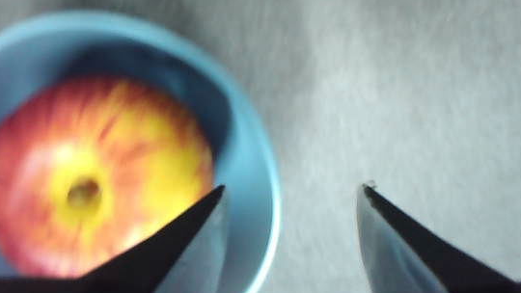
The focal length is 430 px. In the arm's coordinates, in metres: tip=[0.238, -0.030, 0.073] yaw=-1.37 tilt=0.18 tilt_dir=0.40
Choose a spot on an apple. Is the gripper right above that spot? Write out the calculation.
Apple: at (91, 172)
Spot straight below the gripper: (300, 139)
Error right in the picture ≈ -0.065 m
Error up in the picture ≈ 0.005 m, ignoring height (the point only appears below the landing spot because of the viewpoint)
Picture right, in the arm's axes = (cos(yaw), sin(yaw)) = (cos(-1.37), sin(-1.37)) = (0.199, -0.980)
Picture up, in the arm's axes = (-sin(yaw), cos(yaw)) = (0.980, 0.199)
Move = error right * picture right + error up * picture up = -0.065 * (0.199, -0.980) + 0.005 * (0.980, 0.199) = (-0.008, 0.065) m
New position = tip + move = (0.238, -0.030) + (-0.008, 0.065) = (0.230, 0.035) m
Length of the move = sqrt((-0.008)^2 + 0.065^2) = 0.065 m
Lined up (within 0.02 m)? 0.065 >= 0.02, so no
